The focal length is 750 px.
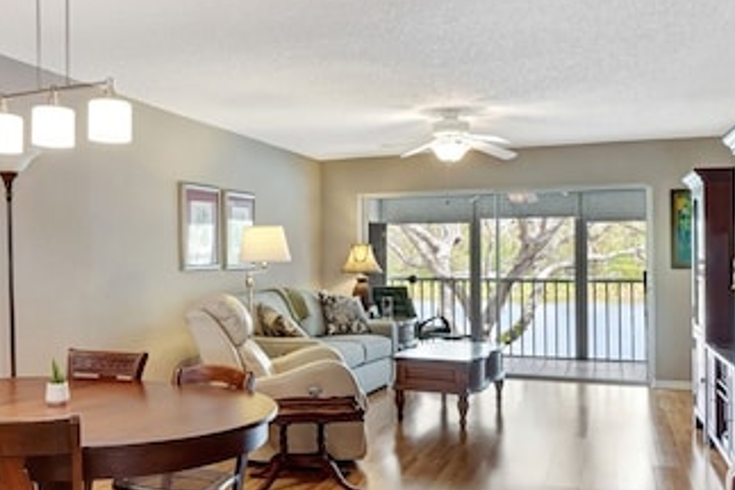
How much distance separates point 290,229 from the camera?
7.78 metres

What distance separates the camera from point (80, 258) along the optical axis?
464 cm

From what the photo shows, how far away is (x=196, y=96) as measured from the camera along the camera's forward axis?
5.22 meters

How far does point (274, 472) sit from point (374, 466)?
2.31ft

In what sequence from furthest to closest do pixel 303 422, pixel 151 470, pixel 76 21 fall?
pixel 303 422 > pixel 76 21 > pixel 151 470

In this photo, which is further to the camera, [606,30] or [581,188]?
[581,188]

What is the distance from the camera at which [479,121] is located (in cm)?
634

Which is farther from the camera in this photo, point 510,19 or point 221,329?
point 221,329

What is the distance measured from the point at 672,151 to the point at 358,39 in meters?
4.55

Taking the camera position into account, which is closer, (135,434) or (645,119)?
(135,434)

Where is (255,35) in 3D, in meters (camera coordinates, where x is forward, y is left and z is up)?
(3.83, 0.57, 1.06)

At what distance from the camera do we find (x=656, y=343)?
7.34 m

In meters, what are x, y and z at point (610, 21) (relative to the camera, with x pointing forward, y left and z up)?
(3.75, -1.17, 1.08)

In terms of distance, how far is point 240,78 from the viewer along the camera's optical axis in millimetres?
4713

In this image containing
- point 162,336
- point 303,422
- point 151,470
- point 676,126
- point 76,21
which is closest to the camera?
point 151,470

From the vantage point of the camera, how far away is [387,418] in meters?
5.89

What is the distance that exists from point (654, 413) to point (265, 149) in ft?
13.7

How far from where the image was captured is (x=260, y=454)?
4568 millimetres

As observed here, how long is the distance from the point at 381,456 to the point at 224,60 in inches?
103

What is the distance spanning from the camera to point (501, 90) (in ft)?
17.0

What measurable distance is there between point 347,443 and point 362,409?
228 millimetres

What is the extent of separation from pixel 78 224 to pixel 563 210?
5.42 metres

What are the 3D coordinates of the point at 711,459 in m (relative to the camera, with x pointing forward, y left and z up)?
(4.76, -2.14, -1.34)
